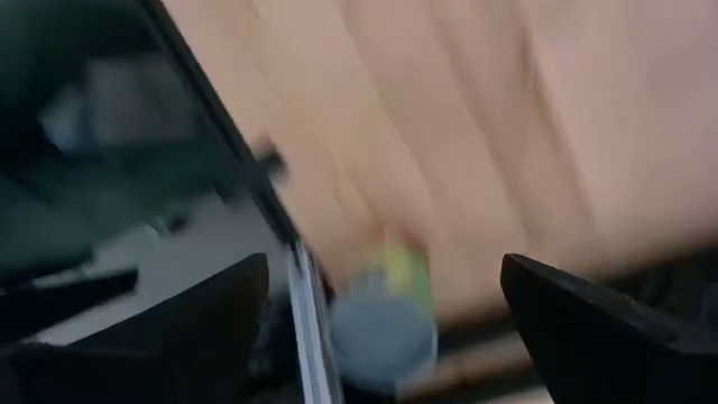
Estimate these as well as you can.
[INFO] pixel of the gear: not found
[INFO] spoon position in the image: not in view
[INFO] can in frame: 1
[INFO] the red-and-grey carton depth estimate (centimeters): not in this picture
